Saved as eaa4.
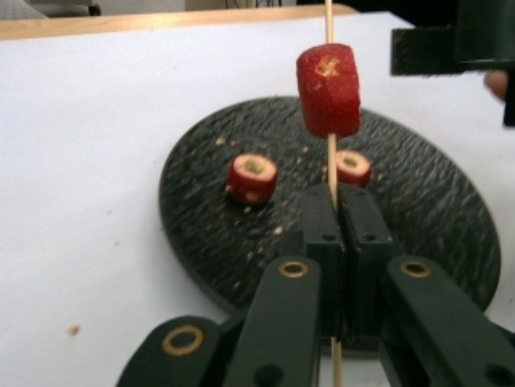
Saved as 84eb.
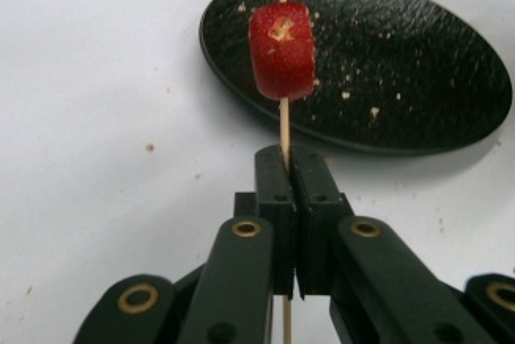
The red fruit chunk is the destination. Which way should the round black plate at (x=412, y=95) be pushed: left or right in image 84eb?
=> Left.
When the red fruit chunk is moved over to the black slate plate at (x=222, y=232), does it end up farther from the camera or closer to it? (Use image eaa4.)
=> Farther.
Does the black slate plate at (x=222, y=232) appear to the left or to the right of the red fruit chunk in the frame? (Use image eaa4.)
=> Left.
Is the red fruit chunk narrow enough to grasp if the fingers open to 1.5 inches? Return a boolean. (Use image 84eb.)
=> True
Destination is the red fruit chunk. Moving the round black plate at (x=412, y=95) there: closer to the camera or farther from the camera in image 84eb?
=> Closer.
